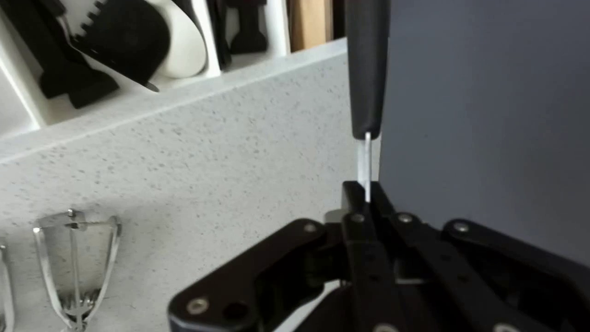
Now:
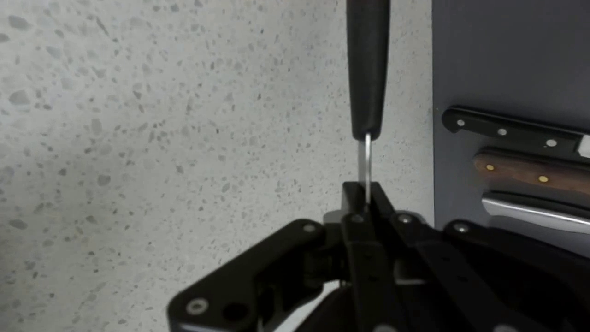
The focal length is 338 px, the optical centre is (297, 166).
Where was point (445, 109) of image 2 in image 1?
hidden
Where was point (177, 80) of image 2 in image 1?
[207, 185]
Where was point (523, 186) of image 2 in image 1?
hidden
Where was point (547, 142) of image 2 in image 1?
hidden
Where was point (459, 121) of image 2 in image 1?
hidden
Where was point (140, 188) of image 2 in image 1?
[179, 222]
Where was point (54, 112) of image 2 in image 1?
[160, 192]
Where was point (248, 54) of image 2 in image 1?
[243, 176]
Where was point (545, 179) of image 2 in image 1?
hidden
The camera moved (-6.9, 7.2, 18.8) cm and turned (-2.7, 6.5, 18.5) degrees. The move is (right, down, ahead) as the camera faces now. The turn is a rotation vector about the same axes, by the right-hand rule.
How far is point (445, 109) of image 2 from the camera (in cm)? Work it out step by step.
Same point in image 1: hidden, so can't triangulate
Depth: about 34.6 cm
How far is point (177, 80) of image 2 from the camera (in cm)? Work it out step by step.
Same point in image 1: (207, 185)
Lens distortion: small
Corrected for the turn = (207, 185) rotated by (2.7, -6.5, -18.5) degrees = (174, 204)
Parallax in y = 204 - 80 = 124 px
Pixels from centre = 204 - 166 = 38 px
Depth = (focal length * move down - pixels from centre * move ahead) / parallax = (338 * 7.2 - 38 * 18.8) / 124 = (2433.6 - 714.4) / 124 = 1719.2 / 124 = 13.9 cm
